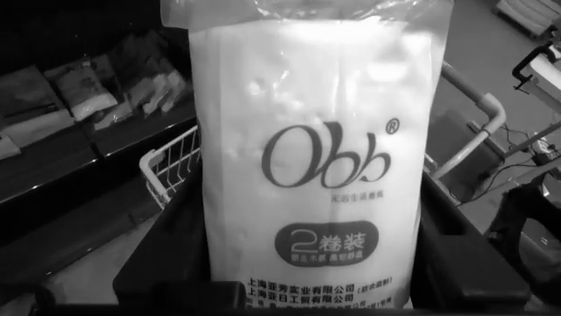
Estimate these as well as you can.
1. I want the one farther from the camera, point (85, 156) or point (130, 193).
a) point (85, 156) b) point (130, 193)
b
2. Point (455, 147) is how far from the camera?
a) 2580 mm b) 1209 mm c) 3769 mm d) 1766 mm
d
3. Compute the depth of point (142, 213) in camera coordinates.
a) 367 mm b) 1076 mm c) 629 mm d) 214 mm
b
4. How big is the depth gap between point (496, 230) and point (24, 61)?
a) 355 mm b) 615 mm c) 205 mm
b
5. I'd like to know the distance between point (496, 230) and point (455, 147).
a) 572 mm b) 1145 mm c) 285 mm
a
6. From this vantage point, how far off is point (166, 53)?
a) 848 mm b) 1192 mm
a
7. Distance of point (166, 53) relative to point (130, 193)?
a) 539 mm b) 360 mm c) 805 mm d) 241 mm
a
